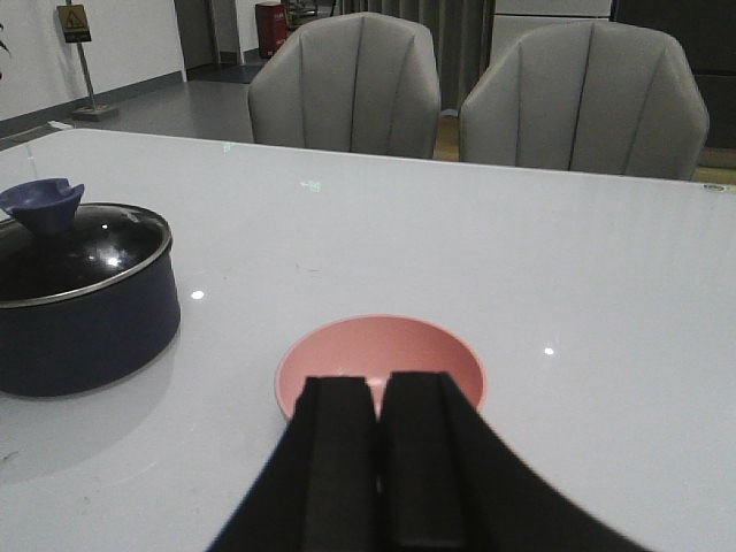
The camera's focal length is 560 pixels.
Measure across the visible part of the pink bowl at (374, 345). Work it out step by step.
Physical span ~ 13.6 cm
Opposite edges: (278, 368), (478, 360)
Span in the image = sqrt((478 - 278)**2 + (368 - 360)**2) = 200 px
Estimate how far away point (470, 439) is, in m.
0.09
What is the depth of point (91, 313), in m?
0.41
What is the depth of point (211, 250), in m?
0.65
